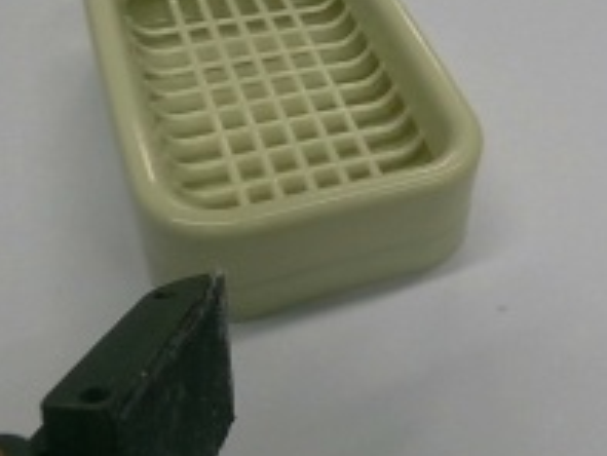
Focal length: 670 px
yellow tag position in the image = Not in this picture
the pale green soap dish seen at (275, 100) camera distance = 19.1 cm
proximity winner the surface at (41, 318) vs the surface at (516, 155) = The surface at (41, 318)
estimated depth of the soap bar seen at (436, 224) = Soap bar not found
